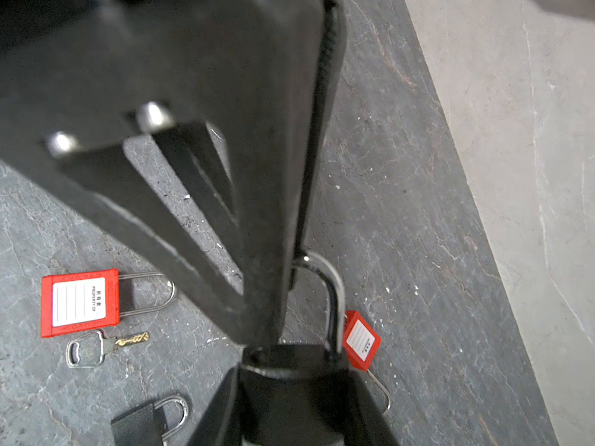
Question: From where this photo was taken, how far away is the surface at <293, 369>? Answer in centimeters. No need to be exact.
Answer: 9 centimeters

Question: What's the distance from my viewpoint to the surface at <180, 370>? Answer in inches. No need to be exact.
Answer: 10 inches

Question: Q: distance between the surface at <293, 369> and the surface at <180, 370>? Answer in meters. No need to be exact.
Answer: 0.20 meters

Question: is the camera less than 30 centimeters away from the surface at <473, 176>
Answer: nope

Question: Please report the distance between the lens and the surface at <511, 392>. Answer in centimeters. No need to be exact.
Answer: 45 centimeters

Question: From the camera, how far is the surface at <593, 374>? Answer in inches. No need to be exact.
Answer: 18 inches

